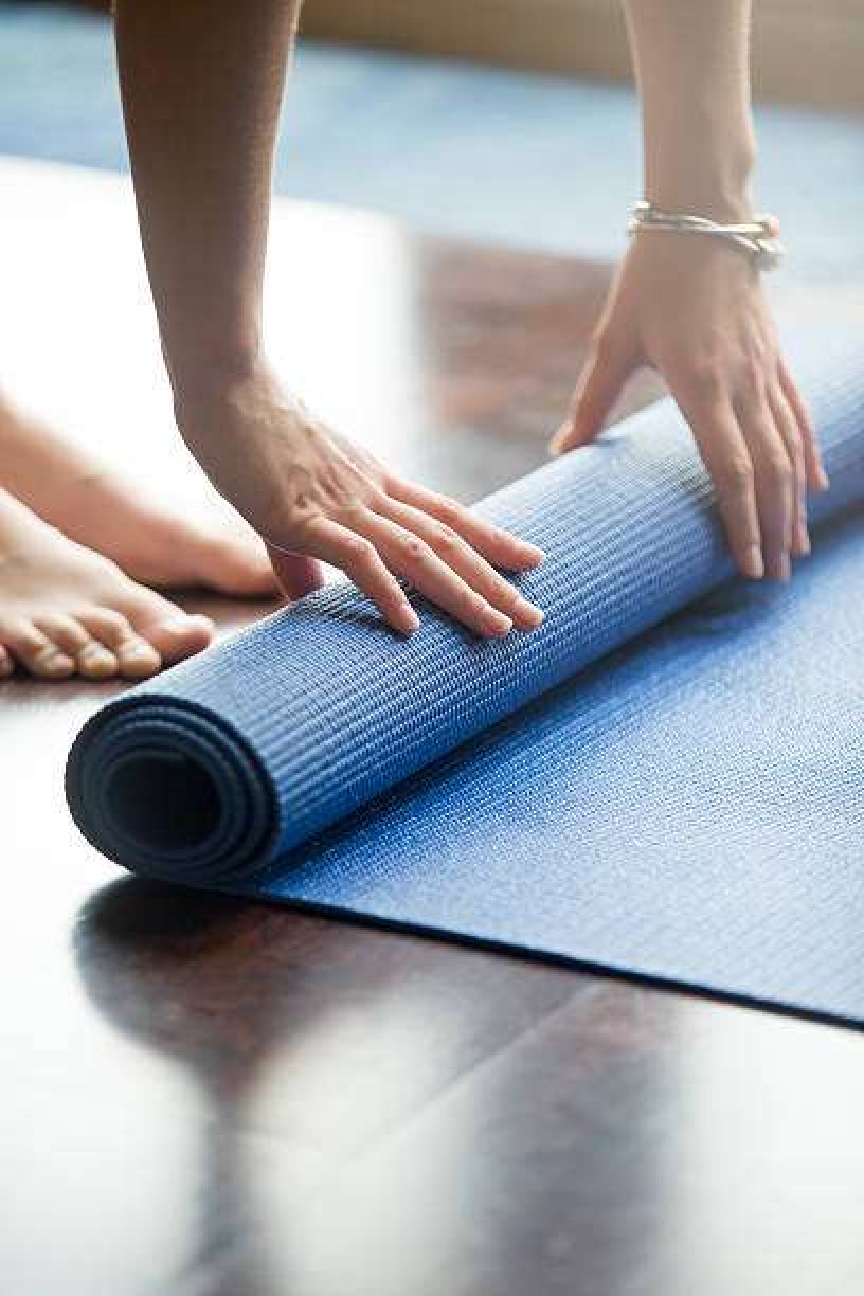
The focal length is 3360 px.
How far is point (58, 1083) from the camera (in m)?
1.150
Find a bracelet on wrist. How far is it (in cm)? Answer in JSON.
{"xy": [702, 225], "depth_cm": 150.1}
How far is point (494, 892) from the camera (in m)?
1.242
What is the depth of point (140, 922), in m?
1.242
